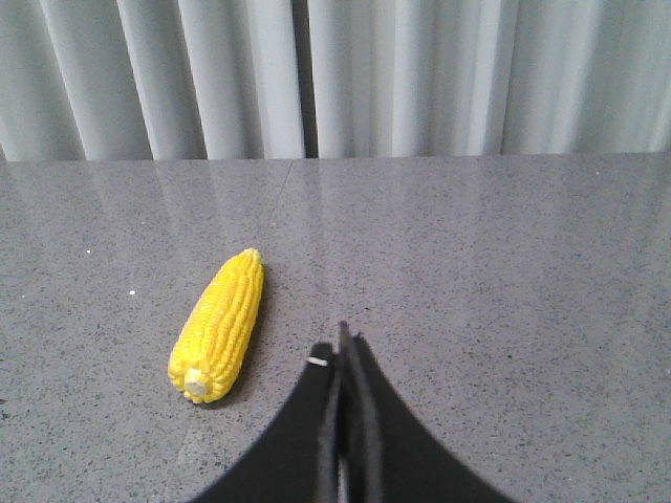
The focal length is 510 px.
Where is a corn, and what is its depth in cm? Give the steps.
Position in the image: (211, 346)
Edges: (193, 311), (249, 338)
Apparent size = √((249 - 193)² + (338 - 311)²) = 62 px
True size ≈ 4.8 cm
Depth = focal length · true size / apparent size = 510 · 4.8 / 62 = 39.5 cm
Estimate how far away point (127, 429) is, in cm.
36.6
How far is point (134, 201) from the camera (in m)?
0.684
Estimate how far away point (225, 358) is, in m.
0.371
